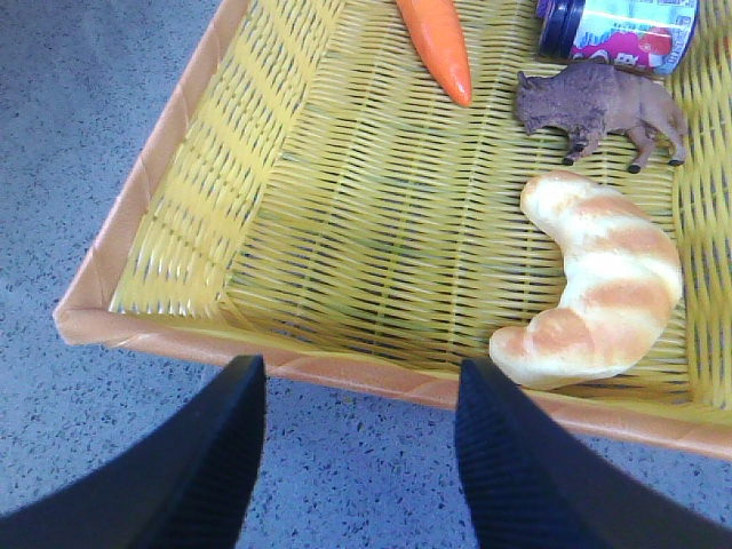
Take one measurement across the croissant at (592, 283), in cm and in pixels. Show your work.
True span ~ 9.3 cm
Endpoints: (571, 382), (612, 190)
Apparent span = sqrt((612 - 571)**2 + (382 - 190)**2) = 196 px
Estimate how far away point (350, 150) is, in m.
0.32
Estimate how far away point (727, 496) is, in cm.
24.3
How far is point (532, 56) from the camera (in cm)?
35.4
